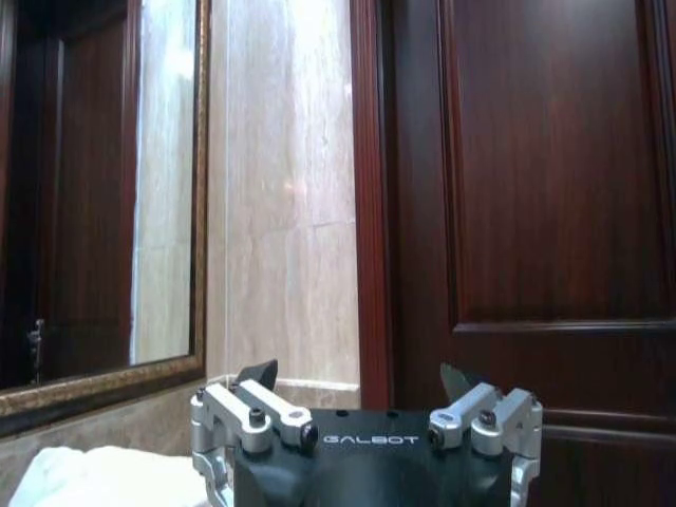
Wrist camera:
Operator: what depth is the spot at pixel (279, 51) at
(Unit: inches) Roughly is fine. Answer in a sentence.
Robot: The camera sees the spot at pixel (279, 51) at a depth of 37 inches.
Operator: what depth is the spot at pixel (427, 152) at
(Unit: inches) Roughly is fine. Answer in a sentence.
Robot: The camera sees the spot at pixel (427, 152) at a depth of 34 inches.
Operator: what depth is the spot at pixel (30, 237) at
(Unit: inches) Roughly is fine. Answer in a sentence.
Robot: The camera sees the spot at pixel (30, 237) at a depth of 54 inches.
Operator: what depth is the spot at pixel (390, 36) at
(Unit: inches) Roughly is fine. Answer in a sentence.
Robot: The camera sees the spot at pixel (390, 36) at a depth of 35 inches.
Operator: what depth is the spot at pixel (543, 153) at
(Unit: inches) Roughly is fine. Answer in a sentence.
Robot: The camera sees the spot at pixel (543, 153) at a depth of 30 inches.
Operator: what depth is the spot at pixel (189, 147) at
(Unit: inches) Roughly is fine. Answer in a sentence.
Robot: The camera sees the spot at pixel (189, 147) at a depth of 40 inches.
